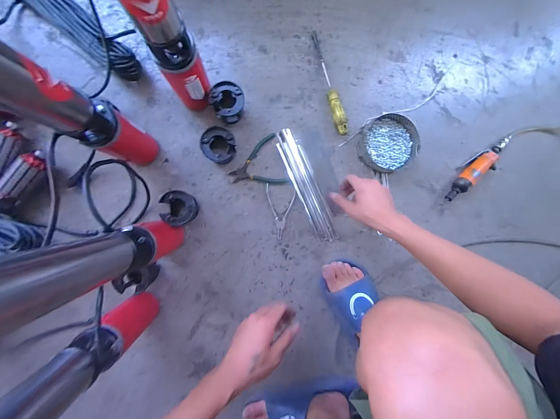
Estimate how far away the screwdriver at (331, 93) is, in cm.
57.4
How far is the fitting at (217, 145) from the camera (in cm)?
53.6
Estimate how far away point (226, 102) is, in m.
0.498
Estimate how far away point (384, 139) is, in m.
0.582
